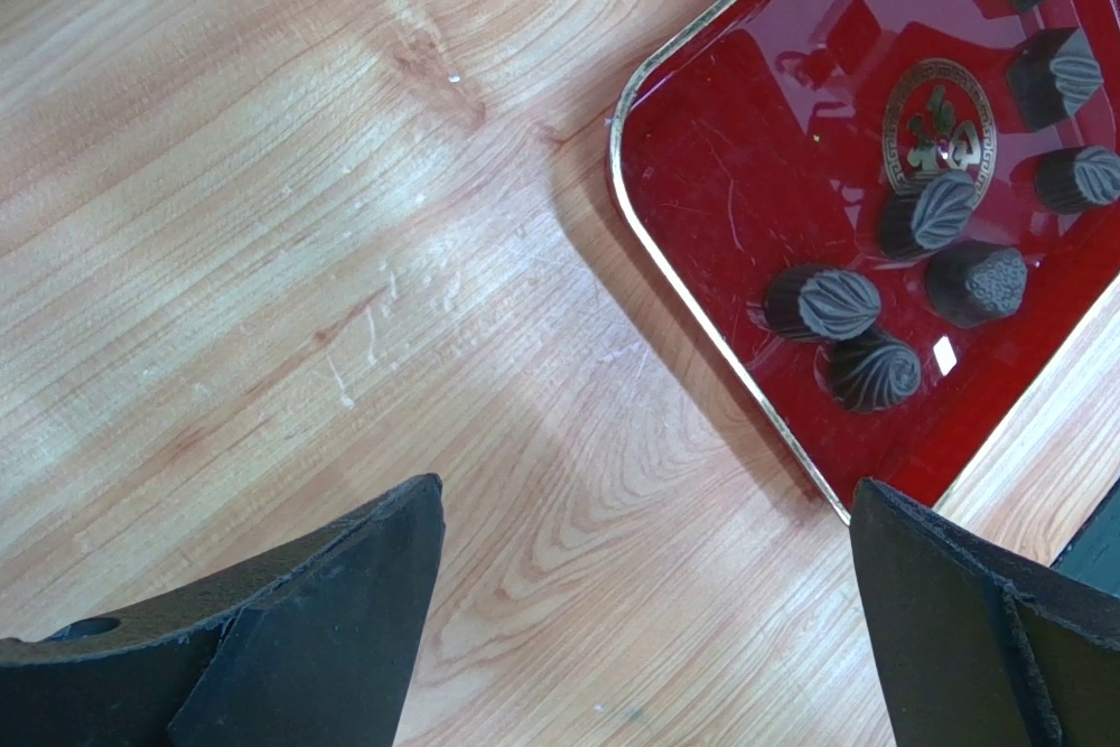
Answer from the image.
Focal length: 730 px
Prompt: Would a 1 cm slot accommodate the chocolate at <876, 373> widthwise?
Response: no

Prompt: How far is the glossy red tray at <761, 132> away from the chocolate at <876, 373> in centimetres?
Response: roughly 8.2 cm

